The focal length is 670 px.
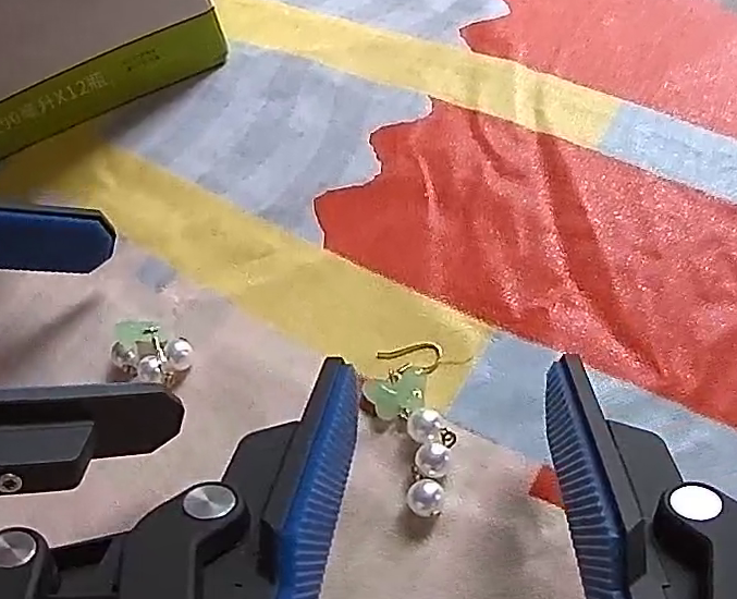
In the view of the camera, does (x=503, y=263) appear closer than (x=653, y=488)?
No

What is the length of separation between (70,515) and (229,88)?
14.6 centimetres

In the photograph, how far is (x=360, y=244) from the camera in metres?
0.173

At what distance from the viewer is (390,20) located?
0.737 feet

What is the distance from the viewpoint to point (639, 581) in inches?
2.72

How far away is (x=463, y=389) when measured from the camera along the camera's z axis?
0.481 ft

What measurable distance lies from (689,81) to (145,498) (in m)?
0.194

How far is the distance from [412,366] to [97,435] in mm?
71

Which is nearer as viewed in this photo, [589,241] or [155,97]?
[589,241]

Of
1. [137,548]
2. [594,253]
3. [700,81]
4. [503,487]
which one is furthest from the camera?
[700,81]

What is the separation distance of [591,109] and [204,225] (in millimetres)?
118

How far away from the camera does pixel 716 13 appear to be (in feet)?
0.656

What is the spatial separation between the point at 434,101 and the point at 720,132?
0.287ft

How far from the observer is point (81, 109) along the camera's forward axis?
22.1 centimetres

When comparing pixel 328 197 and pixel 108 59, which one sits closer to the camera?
pixel 328 197

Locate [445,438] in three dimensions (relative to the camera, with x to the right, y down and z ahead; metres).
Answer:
(0.016, 0.029, 0.139)

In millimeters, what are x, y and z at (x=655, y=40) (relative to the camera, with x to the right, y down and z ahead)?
(95, -85, 197)

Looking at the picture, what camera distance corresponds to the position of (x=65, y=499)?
14.8 centimetres

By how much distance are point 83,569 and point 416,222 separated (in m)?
0.122

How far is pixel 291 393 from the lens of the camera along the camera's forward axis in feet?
0.505

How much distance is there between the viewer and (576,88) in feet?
0.626

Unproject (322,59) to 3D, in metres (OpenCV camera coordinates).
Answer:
(-0.017, -0.081, 0.219)

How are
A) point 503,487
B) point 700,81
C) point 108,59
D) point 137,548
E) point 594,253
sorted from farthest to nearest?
point 108,59, point 700,81, point 594,253, point 503,487, point 137,548
